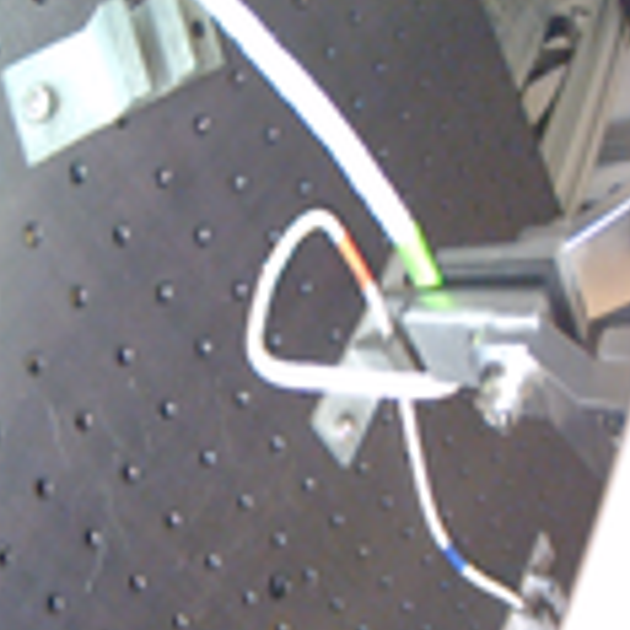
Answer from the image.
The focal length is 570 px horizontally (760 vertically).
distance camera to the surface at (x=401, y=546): 309 mm
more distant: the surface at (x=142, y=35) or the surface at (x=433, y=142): The surface at (x=433, y=142)
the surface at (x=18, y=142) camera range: 183 mm
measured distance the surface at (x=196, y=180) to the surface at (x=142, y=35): 50 mm
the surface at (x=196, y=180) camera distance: 228 mm
